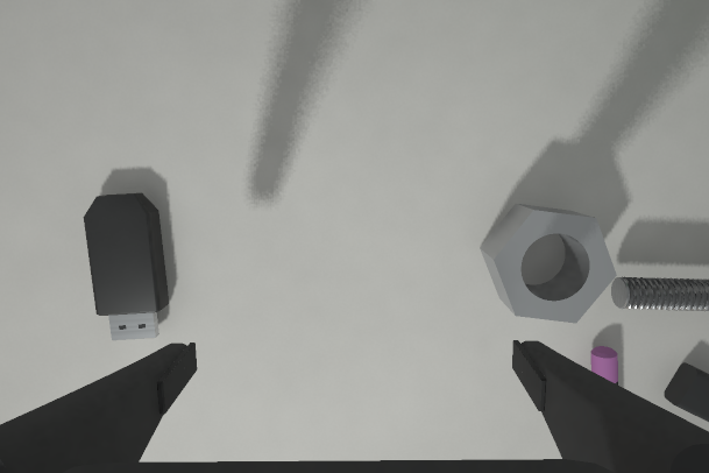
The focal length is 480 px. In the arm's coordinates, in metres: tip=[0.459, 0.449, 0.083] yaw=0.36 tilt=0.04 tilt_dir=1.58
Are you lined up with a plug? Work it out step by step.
Plug: at (127, 263)
Spot straight below the gripper: (356, 310)
Offset right in the picture ≈ -0.071 m
Offset up in the picture ≈ 0.018 m
Picture right, in the arm's axes = (cos(yaw), sin(yaw)) = (cos(0.36), sin(0.36)) = (0.936, 0.352)
Picture up, in the arm's axes = (-sin(yaw), cos(yaw)) = (-0.352, 0.936)
Move = offset right × picture right + offset up × picture up = -0.071 × (0.936, 0.352) + 0.018 × (-0.352, 0.936) = (-0.073, -0.008) m
Target = tip + move = (0.459, 0.449) + (-0.073, -0.008) = (0.386, 0.441) m
Distance to move = √((-0.073)² + (-0.008)²) = 0.073 m
Lined up (within 0.02 m)? 0.073 ≥ 0.02, so no
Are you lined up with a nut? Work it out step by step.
Nut: at (571, 280)
Spot straight below the gripper: (356, 310)
Offset right in the picture ≈ 0.067 m
Offset up in the picture ≈ 0.012 m
Picture right, in the arm's axes = (cos(yaw), sin(yaw)) = (cos(0.36), sin(0.36)) = (0.936, 0.352)
Picture up, in the arm's axes = (-sin(yaw), cos(yaw)) = (-0.352, 0.936)
Move = offset right × picture right + offset up × picture up = 0.067 × (0.936, 0.352) + 0.012 × (-0.352, 0.936) = (0.058, 0.035) m
Target = tip + move = (0.459, 0.449) + (0.058, 0.035) = (0.517, 0.484) m
Distance to move = √(0.058² + 0.035²) = 0.068 m
Lined up (within 0.02 m)? 0.068 ≥ 0.02, so no
